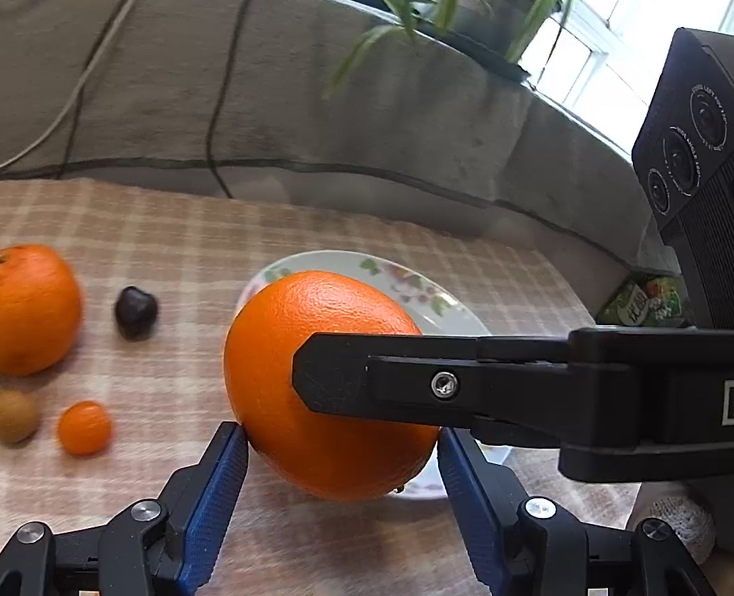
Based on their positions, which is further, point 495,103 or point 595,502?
point 495,103

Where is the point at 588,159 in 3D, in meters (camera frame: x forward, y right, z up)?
(0.485, 0.302, 0.190)

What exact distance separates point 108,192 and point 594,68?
5.240 feet

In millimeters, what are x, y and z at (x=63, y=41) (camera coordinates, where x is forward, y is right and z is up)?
(215, -234, 210)

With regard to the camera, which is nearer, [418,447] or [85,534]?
[85,534]

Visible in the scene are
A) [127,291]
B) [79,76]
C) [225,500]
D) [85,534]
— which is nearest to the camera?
[85,534]

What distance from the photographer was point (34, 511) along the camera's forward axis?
0.381 feet

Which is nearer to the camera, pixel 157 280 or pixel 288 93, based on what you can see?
pixel 157 280

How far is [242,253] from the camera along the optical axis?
0.30 metres

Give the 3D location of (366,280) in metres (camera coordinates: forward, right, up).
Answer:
(0.296, 0.000, 0.012)

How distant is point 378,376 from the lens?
0.08 metres

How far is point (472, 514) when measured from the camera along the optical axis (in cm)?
8.2

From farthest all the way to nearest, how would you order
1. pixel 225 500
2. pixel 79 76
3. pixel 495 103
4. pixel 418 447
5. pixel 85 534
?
pixel 495 103, pixel 79 76, pixel 418 447, pixel 225 500, pixel 85 534

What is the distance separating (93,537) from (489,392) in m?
0.08

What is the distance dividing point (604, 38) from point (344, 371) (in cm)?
164.8

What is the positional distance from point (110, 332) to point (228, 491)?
16.1 cm

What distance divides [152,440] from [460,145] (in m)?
0.38

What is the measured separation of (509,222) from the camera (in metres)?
0.54

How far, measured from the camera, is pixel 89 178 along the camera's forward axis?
29.8 cm

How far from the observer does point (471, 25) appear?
346 millimetres

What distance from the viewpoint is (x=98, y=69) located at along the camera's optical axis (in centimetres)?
24.7

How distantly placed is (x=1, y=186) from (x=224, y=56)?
8.66 inches

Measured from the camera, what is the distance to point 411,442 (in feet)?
0.35
